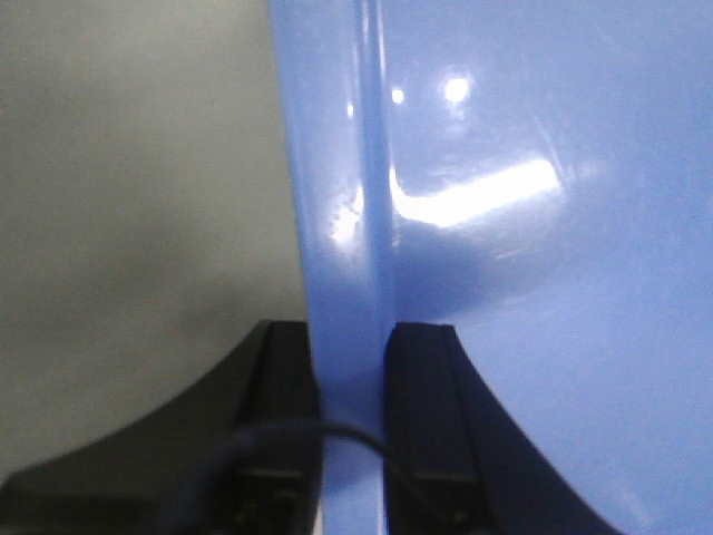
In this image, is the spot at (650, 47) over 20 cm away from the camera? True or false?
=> False.
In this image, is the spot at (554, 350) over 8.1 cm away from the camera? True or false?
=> True.
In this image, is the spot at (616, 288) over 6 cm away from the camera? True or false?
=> True.
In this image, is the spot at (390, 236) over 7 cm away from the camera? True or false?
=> True.
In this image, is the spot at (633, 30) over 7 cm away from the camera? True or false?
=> True.
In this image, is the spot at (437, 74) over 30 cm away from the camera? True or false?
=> False.
